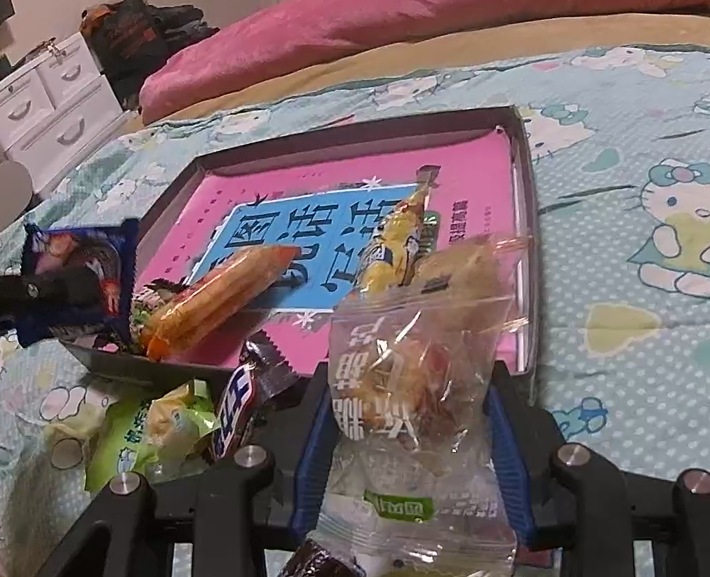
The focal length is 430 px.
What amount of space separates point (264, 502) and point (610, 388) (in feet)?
0.476

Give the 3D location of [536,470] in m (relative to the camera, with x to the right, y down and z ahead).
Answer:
(0.034, 0.036, 0.073)

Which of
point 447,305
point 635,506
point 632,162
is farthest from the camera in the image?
point 632,162

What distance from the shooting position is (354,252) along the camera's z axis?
0.265 meters

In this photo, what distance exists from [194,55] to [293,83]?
0.394m

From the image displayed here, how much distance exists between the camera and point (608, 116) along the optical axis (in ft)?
0.903

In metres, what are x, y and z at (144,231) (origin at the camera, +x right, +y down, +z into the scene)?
(-0.184, -0.046, 0.340)

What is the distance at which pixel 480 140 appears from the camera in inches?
11.77

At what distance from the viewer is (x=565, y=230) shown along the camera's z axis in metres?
0.223

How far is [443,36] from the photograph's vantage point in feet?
1.804

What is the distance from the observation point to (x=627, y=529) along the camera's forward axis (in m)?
0.052

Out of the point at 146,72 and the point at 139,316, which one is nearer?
the point at 139,316

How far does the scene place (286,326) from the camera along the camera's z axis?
23.8cm

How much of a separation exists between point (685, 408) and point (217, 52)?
0.815 meters

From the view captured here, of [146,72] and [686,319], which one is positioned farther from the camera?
[146,72]

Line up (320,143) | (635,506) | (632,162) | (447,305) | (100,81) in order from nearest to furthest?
(635,506) → (447,305) → (632,162) → (320,143) → (100,81)

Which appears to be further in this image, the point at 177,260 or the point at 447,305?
the point at 177,260

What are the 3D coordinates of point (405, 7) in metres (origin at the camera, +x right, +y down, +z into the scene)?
(0.063, -0.415, 0.537)

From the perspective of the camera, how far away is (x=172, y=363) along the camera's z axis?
0.202 metres

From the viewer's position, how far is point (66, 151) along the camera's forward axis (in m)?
1.245

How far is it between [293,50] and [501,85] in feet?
1.200

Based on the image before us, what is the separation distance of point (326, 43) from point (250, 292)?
0.497m

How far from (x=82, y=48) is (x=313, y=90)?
1.440m
